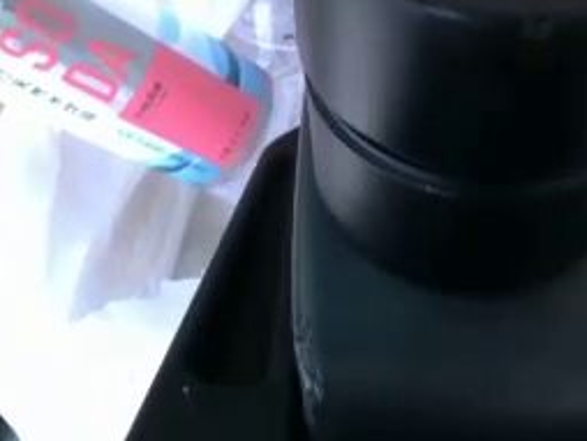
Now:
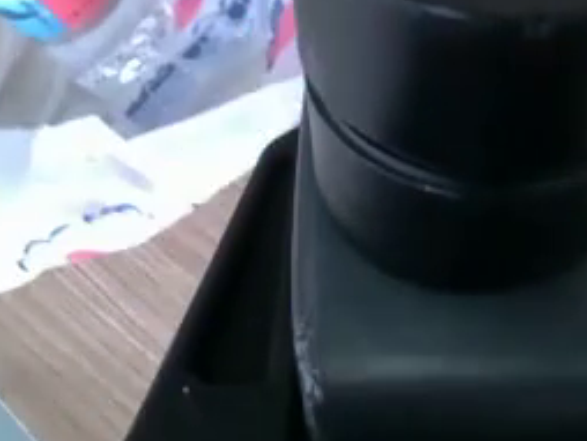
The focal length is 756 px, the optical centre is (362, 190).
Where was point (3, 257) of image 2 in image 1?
out of view
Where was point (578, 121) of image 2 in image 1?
on the gripper
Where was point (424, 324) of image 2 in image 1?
moved
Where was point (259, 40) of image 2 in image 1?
hidden
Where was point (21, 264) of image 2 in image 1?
out of view
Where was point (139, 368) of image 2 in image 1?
out of view
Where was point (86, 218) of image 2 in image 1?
hidden
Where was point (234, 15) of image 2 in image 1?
hidden
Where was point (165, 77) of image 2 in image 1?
hidden
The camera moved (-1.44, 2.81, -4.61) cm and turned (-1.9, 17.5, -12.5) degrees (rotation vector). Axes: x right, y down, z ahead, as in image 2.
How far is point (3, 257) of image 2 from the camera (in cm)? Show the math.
Same point in image 1: out of view, so can't triangulate
Depth by eye ≈ 26.9 cm
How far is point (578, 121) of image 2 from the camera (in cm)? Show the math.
Same point in image 1: it moves with the camera, so can't triangulate
Depth by eye ≈ 5.8 cm
